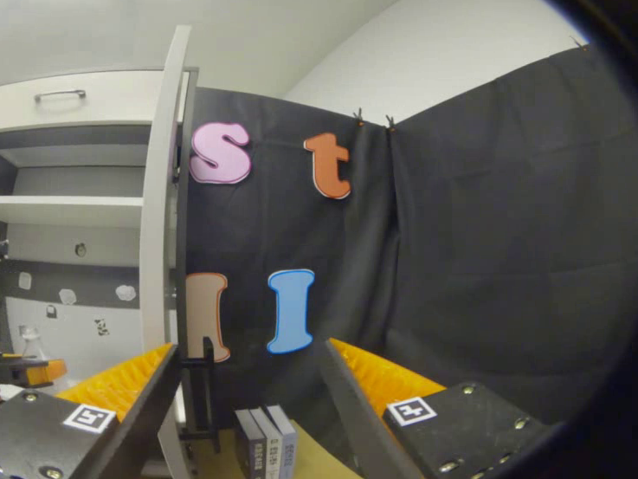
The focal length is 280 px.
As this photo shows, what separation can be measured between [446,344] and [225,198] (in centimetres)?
83.9

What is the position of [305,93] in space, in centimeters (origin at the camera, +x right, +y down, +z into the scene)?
(-3.1, -110.6, 162.0)

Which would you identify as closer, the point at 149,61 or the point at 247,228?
the point at 247,228

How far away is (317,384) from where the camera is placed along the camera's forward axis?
81.8 centimetres

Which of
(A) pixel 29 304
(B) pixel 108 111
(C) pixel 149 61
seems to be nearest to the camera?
(B) pixel 108 111

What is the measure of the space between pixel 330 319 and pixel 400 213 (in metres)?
0.469

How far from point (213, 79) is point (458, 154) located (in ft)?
5.609

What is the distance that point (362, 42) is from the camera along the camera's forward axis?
118.2cm

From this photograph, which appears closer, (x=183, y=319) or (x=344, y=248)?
(x=183, y=319)

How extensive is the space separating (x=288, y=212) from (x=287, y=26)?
1343 mm

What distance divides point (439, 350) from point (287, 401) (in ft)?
1.698

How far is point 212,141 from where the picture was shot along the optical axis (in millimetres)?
721

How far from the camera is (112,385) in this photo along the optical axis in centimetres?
7.8

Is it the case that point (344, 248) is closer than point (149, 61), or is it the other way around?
point (344, 248)

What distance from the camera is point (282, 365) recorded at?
0.773 metres

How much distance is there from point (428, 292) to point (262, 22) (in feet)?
5.573

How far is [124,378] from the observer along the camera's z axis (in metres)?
0.087

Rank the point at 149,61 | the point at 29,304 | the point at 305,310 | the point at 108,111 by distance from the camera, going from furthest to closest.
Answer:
the point at 149,61 → the point at 305,310 → the point at 29,304 → the point at 108,111

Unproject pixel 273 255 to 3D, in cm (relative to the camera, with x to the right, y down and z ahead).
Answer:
(-12.8, 5.1, 77.9)

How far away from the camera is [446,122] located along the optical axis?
2.652ft

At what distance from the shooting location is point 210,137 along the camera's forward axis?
2.364 feet

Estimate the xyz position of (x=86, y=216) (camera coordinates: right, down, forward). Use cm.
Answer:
(-43.6, -4.7, 38.3)

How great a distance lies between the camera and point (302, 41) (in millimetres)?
1294
